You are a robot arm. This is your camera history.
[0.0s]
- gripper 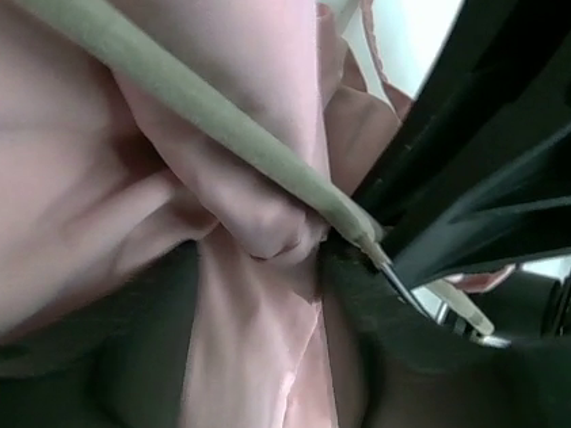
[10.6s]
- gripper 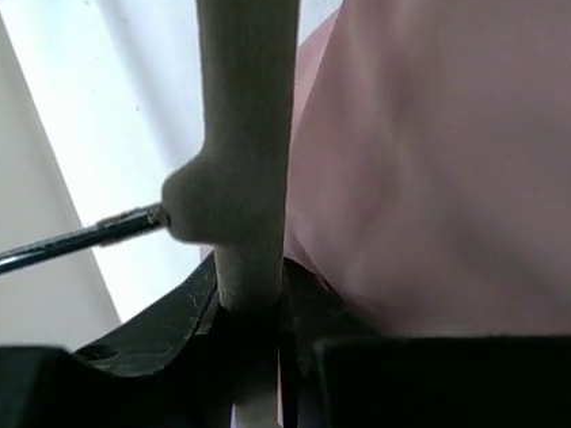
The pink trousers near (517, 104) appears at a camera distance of 19.0 centimetres.
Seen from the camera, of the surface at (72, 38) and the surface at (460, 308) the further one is the surface at (72, 38).
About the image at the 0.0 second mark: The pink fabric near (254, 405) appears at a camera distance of 14.9 centimetres.
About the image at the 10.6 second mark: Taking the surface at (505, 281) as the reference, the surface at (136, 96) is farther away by 18.1 centimetres.
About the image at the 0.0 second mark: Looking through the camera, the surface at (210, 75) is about 9.7 centimetres away.
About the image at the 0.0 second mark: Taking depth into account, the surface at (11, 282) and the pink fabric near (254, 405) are 8.0 centimetres apart.
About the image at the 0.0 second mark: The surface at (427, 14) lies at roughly 30.8 centimetres from the camera.
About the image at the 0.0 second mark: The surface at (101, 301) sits 10.0 centimetres from the camera.
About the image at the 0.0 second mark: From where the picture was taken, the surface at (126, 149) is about 11.1 centimetres away.
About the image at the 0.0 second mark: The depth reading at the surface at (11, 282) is 9.3 centimetres.
